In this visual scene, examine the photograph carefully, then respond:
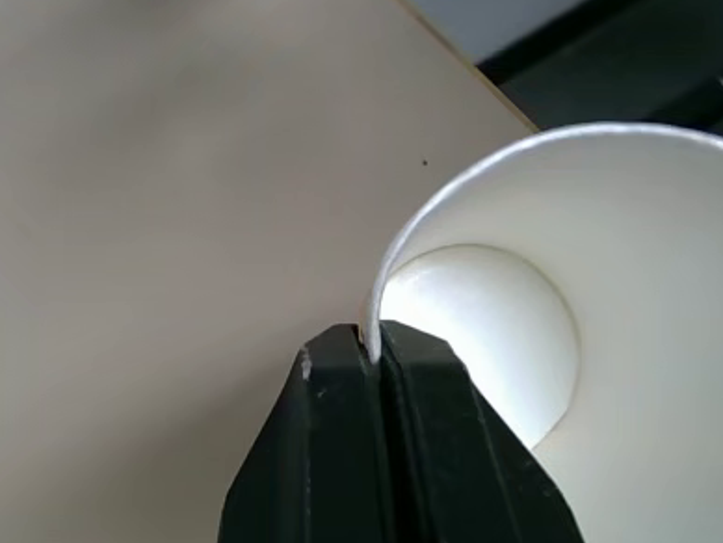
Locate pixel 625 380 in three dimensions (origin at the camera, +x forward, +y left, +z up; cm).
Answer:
(14.4, -5.0, -2.1)

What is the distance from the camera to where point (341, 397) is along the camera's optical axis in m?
0.072

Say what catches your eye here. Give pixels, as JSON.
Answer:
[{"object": "cup", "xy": [658, 456]}]

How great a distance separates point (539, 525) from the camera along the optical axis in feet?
0.207

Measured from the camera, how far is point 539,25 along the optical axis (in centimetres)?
108.8

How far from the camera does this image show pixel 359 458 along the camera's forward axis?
0.215 ft

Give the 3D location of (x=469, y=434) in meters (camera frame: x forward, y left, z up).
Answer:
(0.069, -0.010, -0.015)

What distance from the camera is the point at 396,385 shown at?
74mm

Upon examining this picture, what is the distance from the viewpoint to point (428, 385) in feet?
0.242

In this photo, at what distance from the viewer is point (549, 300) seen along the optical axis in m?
0.153

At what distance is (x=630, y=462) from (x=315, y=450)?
0.295 feet

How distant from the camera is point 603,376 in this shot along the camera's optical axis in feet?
0.491
